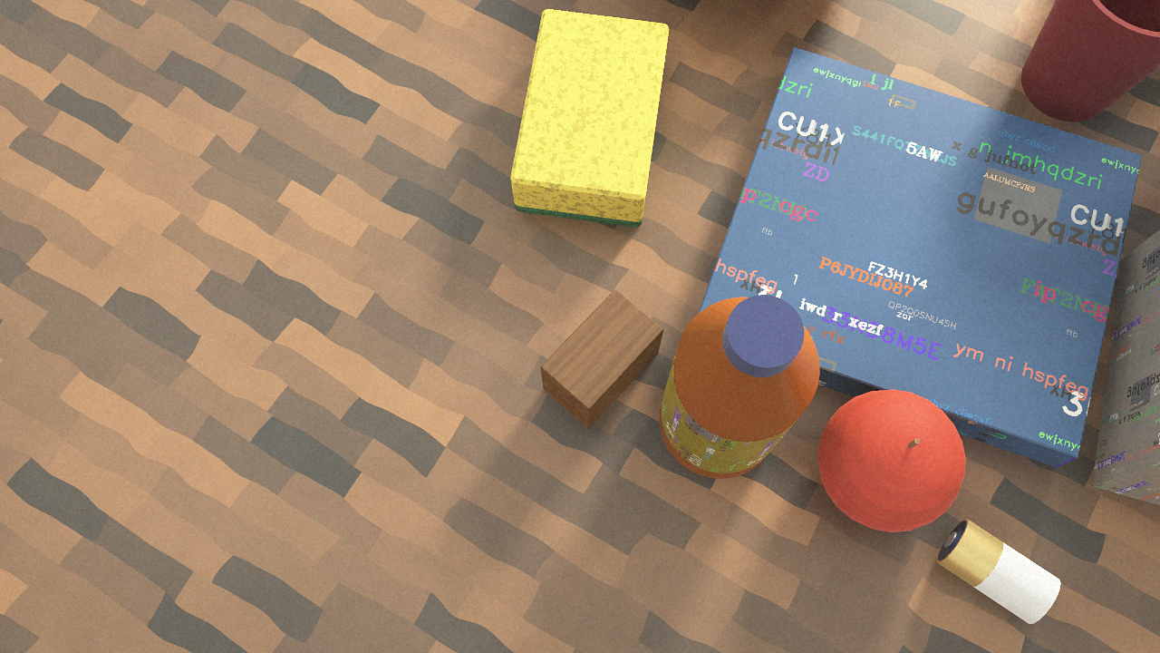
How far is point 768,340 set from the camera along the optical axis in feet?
1.263

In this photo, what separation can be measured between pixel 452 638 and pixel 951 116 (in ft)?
1.264

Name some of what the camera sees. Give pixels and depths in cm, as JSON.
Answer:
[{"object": "sponge", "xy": [590, 118], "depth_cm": 53.9}, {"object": "bottle", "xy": [737, 384], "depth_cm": 40.3}]

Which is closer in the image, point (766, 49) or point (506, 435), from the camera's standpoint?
point (506, 435)

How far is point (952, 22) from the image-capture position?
0.603 meters

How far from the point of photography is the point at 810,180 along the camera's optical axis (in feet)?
1.769

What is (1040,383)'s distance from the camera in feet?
1.645

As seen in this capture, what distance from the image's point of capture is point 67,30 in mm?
602

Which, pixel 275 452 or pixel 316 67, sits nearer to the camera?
pixel 275 452

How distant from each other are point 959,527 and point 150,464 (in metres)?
0.410

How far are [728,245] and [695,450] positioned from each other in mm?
118

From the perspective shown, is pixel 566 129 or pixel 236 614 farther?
pixel 566 129

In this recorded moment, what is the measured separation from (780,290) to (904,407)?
0.091m

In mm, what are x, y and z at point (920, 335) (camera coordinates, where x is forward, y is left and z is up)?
(510, -174, -4)

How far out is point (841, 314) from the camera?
1.686 feet

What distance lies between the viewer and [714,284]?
519 mm

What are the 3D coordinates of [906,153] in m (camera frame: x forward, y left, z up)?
(0.544, -0.179, 0.094)

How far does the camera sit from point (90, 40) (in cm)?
60.0
